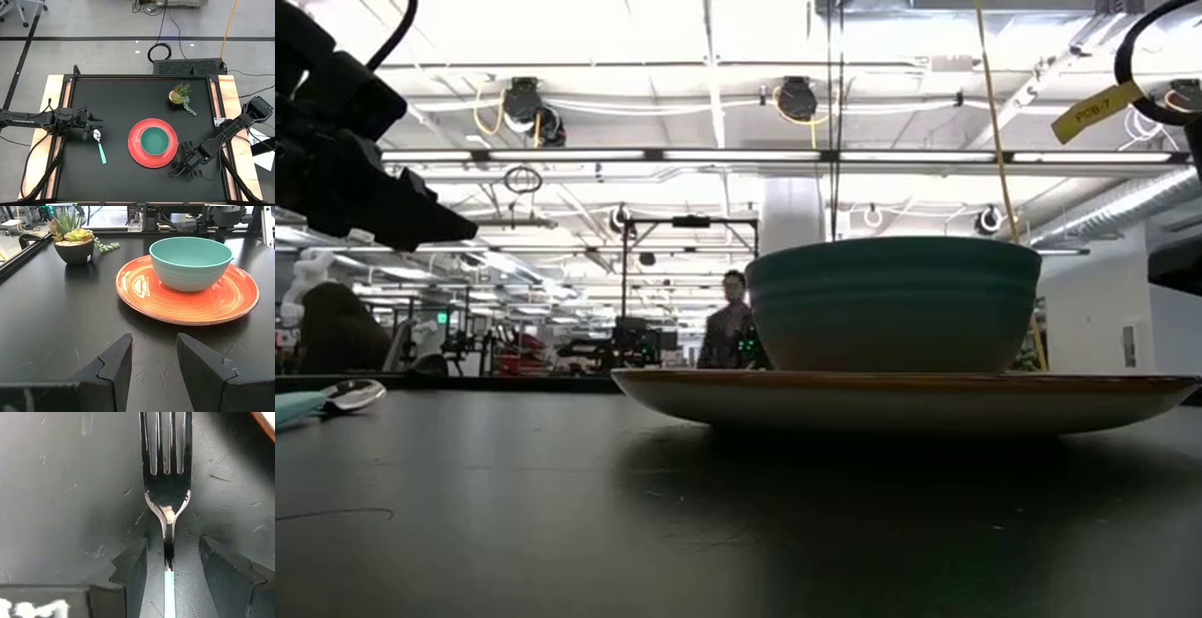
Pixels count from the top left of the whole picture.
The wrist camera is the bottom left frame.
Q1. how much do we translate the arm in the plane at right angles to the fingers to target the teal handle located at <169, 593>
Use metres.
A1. Just 0.002m left and 0.027m down.

